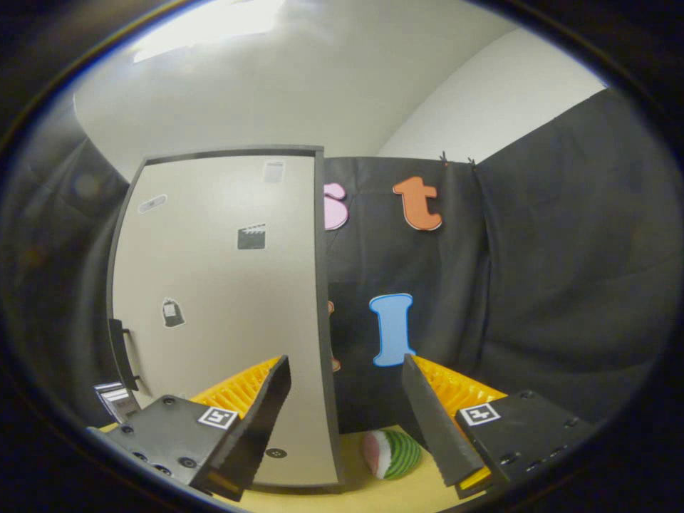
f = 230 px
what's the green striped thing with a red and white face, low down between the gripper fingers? A toy watermelon piece
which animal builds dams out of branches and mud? The beaver
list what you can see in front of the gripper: A light cabinet door with a dark frame, handle and stickers, colored cutout letters on black cloth, and a watermelon-like object on a yellow surface.
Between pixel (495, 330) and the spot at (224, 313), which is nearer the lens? the spot at (224, 313)
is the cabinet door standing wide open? No, the door looks shut.
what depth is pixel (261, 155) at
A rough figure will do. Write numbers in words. thirty-seven centimetres
